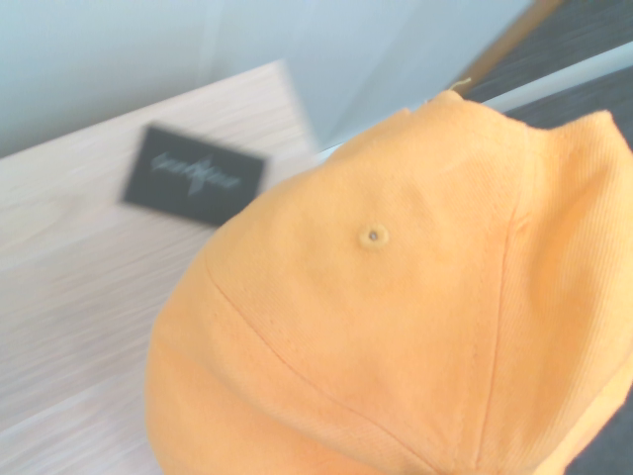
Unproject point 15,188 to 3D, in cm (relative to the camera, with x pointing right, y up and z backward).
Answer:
(-20.1, 2.9, -40.2)

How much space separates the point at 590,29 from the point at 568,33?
6.0 centimetres

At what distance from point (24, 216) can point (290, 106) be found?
20.6 cm

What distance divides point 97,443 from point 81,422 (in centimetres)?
1.7

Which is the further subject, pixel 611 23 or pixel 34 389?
pixel 611 23

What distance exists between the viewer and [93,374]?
1.277 ft

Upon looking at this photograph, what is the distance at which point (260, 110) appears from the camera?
465 mm

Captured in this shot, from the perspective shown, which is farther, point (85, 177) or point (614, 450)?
point (614, 450)

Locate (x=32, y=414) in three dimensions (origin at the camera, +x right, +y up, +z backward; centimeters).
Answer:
(-17.7, -11.3, -37.6)

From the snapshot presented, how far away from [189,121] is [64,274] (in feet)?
0.461

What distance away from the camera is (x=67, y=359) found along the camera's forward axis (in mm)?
388

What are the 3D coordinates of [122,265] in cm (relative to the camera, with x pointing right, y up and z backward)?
(-13.3, -2.3, -40.8)

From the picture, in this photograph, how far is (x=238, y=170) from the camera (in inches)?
17.56

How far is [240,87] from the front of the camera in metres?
0.466

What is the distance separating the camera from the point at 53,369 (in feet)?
1.262

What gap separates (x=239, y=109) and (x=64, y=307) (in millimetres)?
190

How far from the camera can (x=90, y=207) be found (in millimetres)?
412

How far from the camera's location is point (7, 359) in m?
0.380

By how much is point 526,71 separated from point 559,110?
10.6cm

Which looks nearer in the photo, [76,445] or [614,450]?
[76,445]

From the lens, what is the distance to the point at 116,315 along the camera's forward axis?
0.400 m
